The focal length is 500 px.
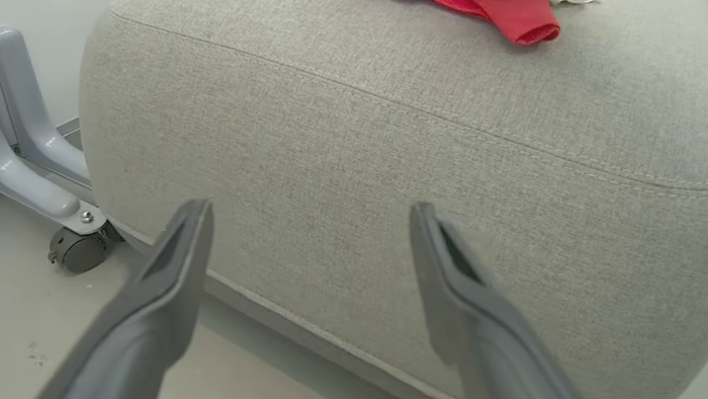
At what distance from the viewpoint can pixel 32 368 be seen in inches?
18.59

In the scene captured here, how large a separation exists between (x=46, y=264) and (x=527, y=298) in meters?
0.551

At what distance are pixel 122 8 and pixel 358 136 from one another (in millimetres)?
256

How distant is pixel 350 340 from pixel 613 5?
0.357 meters

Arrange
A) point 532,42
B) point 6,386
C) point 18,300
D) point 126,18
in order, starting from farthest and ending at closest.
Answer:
point 18,300
point 6,386
point 126,18
point 532,42

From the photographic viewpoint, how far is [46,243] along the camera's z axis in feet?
1.968

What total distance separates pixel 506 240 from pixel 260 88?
0.197 m

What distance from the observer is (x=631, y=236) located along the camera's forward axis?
0.992 ft

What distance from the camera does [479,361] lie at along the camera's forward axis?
0.078m

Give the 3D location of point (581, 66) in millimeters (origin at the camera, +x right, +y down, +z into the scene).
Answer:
(152, -89, 346)

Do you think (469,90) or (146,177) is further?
(146,177)

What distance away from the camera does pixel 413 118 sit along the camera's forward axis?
0.327 m

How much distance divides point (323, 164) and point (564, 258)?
16.2cm

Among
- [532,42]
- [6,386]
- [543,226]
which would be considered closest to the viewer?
[543,226]

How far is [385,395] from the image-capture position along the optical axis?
1.720ft

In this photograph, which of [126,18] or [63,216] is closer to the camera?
[126,18]

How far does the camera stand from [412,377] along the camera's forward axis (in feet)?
1.354

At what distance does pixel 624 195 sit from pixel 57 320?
0.550 metres

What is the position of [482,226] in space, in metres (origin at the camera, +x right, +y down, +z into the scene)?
(0.080, 0.016, 0.318)

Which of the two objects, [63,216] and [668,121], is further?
[63,216]

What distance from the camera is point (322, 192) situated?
13.86 inches

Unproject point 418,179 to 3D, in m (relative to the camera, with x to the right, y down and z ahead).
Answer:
(0.041, -0.013, 0.325)

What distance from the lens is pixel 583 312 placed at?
1.050 ft
